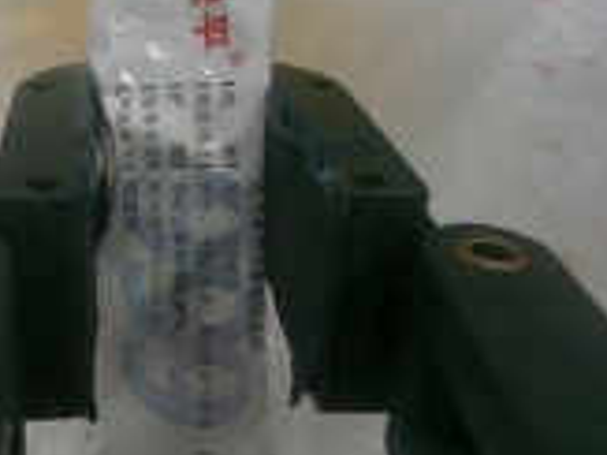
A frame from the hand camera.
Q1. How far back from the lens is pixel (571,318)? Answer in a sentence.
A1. It's roughly 7 centimeters from the lens.

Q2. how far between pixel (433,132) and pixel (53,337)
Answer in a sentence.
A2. That's roughly 13 centimeters.

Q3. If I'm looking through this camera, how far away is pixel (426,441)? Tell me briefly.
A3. Depth: 8 centimeters.

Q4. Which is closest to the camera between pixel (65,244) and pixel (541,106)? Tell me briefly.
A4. pixel (65,244)

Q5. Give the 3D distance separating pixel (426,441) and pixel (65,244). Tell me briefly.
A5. About 4 centimeters, straight-line.

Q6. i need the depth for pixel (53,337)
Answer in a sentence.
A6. The camera is 8 centimeters from pixel (53,337).

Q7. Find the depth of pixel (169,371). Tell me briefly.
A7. 10 centimeters.

